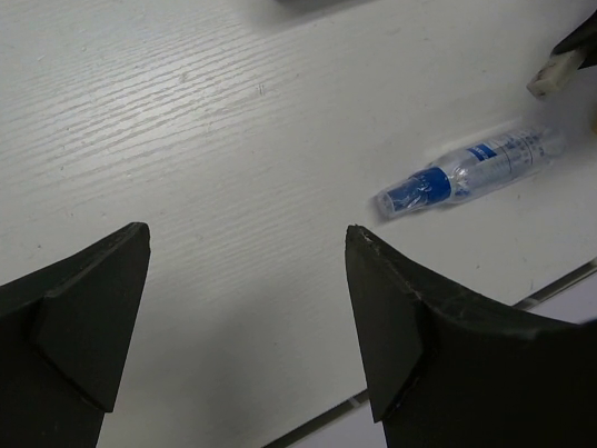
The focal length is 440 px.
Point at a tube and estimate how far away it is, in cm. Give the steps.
Position in the image: (469, 170)
Edges: (458, 149), (477, 197)
Span in pixels = √((477 - 458)² + (197 - 149)²) = 52 px
Actual span ≈ 3.3 cm
Depth = focal length · actual span / span in pixels = 440 · 3.3 / 52 = 27.9 cm
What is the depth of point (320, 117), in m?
0.28
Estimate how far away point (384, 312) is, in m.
0.10
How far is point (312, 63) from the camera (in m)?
0.28
